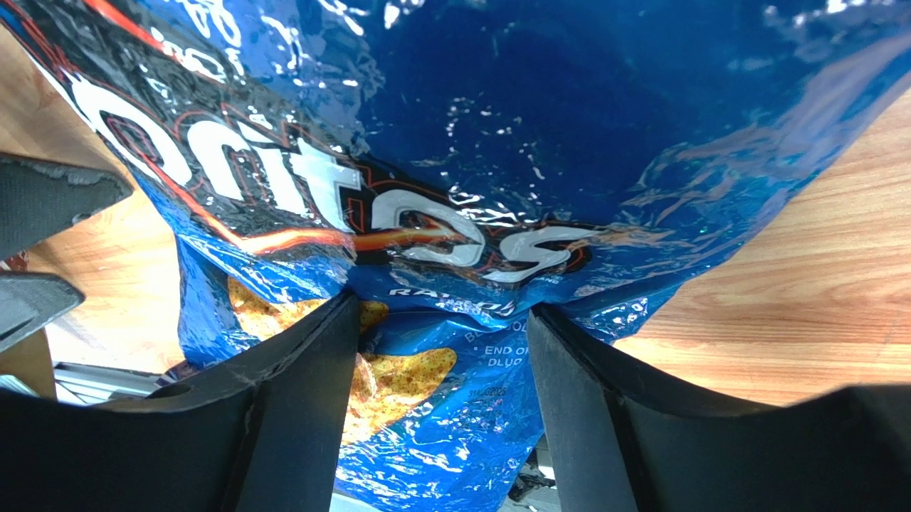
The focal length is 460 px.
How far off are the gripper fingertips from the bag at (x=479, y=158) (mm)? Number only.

77

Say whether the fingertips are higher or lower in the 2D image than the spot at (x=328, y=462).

higher

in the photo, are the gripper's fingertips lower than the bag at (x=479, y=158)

yes

